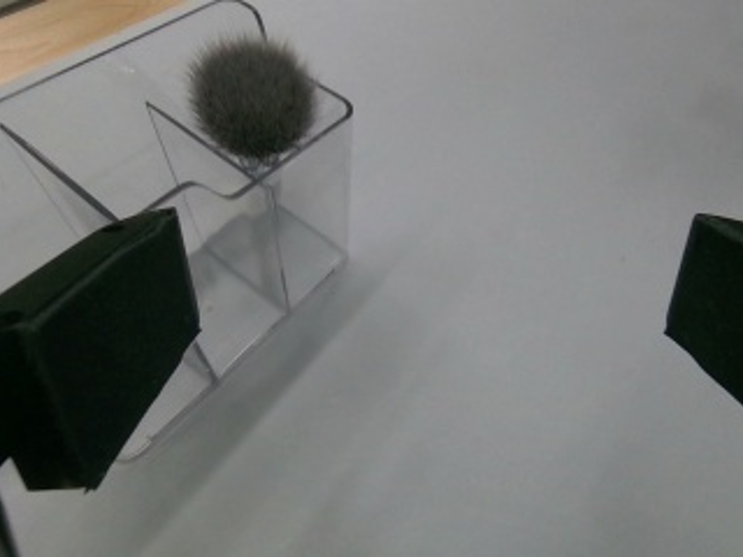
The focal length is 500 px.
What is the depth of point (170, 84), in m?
0.173
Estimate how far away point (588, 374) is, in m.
0.216
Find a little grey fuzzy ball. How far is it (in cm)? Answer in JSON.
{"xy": [251, 98], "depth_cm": 10.6}
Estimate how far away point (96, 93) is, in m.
0.155
